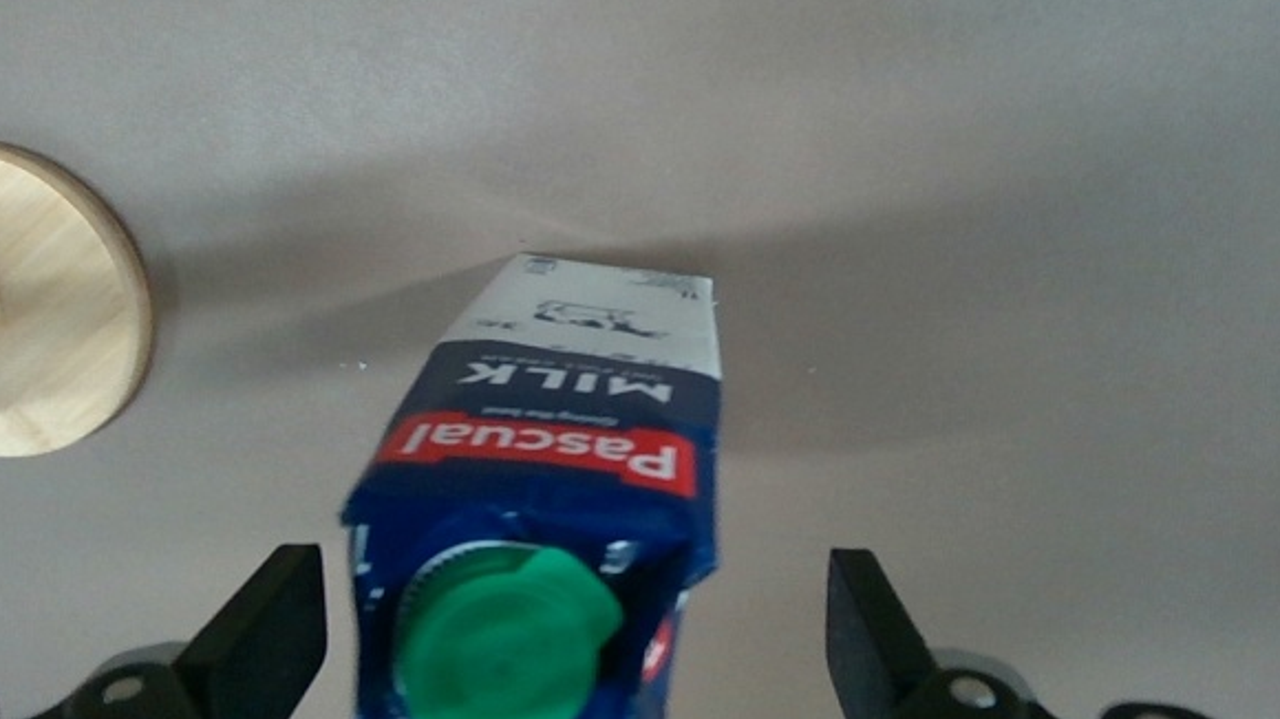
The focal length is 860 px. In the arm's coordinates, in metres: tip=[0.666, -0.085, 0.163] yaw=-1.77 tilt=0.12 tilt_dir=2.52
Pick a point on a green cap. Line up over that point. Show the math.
Green cap: pixel (504, 653)
Spot straight below the gripper: (575, 599)
Error right in the image ≈ -0.007 m
Error up in the image ≈ 0.011 m (measured parallel to the ground, though from here the point appears below the landing spot)
Image right, in the arm's axes = (cos(yaw), sin(yaw)) = (cos(-1.77), sin(-1.77)) = (-0.198, -0.980)
Image up, in the arm's axes = (-sin(yaw), cos(yaw)) = (0.980, -0.198)
Move = error right × image right + error up × image up = -0.007 × (-0.198, -0.980) + 0.011 × (0.980, -0.198) = (0.012, 0.005) m
New position = tip + move = (0.666, -0.085) + (0.012, 0.005) = (0.678, -0.080) m
Distance to move = √(0.012² + 0.005²) = 0.013 m
Lined up before the move (within 0.02 m)? 0.013 < 0.02, so yes
